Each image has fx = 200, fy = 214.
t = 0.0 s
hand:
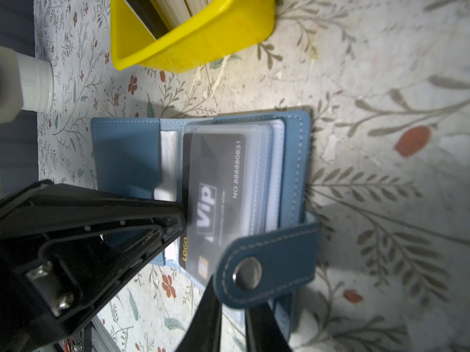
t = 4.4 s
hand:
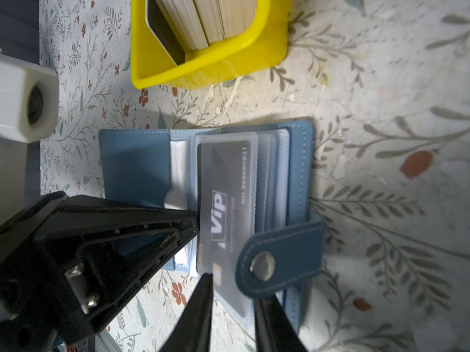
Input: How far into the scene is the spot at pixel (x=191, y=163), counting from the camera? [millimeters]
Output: 122 mm.
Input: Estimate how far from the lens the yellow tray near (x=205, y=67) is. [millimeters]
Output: 95 mm.
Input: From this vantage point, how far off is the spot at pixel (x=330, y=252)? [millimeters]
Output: 96 mm.
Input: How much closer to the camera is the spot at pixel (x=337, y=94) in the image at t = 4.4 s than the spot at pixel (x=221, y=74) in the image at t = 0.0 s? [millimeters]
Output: 27 mm.
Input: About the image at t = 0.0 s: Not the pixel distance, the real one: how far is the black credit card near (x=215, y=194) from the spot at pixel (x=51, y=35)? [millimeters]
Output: 473 mm.
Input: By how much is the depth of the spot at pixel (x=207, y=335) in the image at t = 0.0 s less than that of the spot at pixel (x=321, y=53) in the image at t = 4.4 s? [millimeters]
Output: 32 mm.
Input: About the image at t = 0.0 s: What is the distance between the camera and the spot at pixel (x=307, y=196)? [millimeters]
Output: 91 mm.
